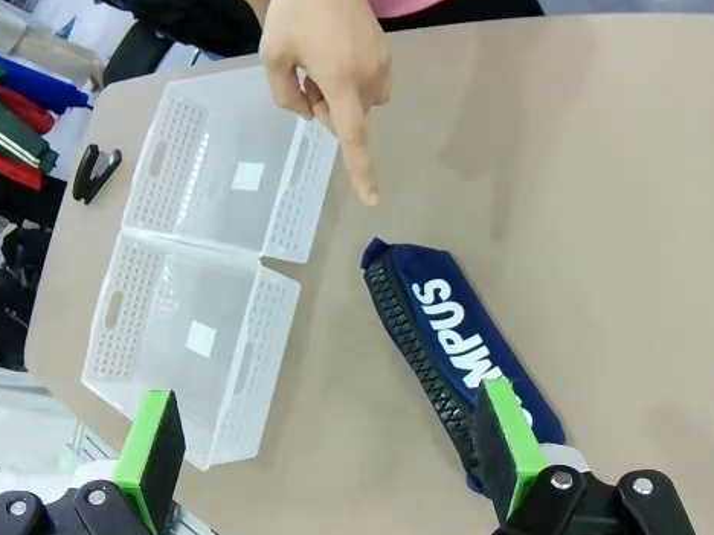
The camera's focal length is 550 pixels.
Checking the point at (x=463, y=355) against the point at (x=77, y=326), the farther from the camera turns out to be the point at (x=77, y=326).
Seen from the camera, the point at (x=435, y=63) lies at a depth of 21.2in.
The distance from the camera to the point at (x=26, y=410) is 72.6in.
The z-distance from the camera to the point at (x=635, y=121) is 16.0in.
